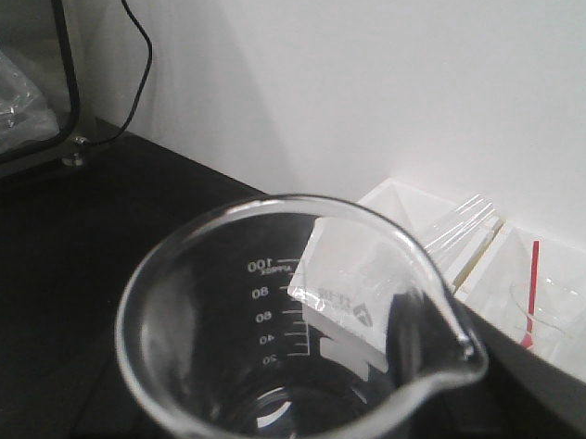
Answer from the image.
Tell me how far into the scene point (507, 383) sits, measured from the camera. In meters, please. Point (507, 383) sits 0.079 metres from the camera.
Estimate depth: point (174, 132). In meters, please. Point (174, 132) lies at roughly 0.920 metres from the camera.
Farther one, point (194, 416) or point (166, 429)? When point (194, 416) and point (166, 429) are compared by camera distance, the farther is point (194, 416).
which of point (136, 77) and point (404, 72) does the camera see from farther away Of point (136, 77) and point (404, 72), the camera is farther from point (136, 77).
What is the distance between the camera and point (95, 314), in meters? Point (95, 314) appears at a camera distance of 0.573 metres.
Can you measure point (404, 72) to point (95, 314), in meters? distance from point (404, 72) to point (95, 314) is roughly 0.494 metres
